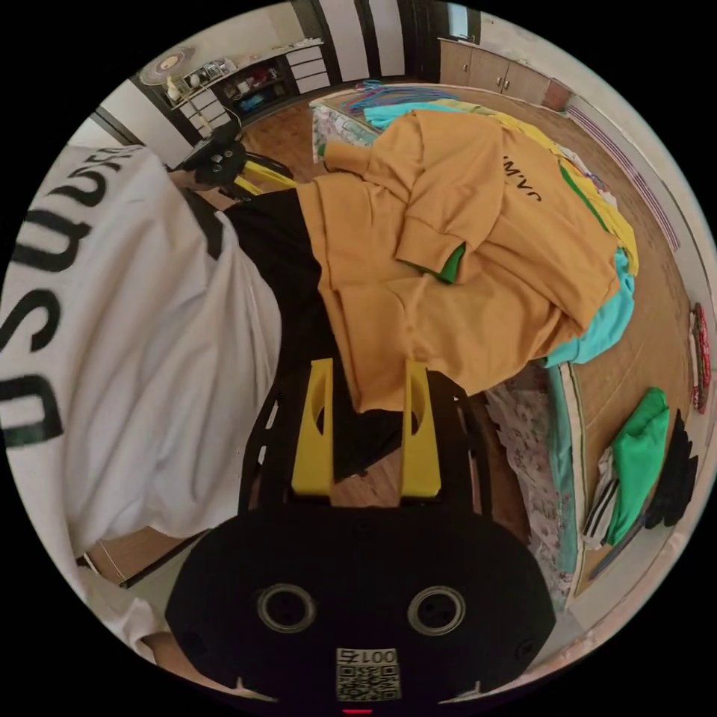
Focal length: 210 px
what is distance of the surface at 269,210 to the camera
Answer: Its depth is about 20.7 centimeters.
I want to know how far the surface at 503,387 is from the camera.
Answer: 43.3 centimeters.
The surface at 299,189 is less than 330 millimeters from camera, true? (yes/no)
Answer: yes
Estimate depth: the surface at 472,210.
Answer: Estimated at 21.6 centimeters.
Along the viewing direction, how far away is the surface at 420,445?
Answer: Estimated at 7.1 centimeters.
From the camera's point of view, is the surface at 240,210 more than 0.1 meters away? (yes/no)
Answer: yes
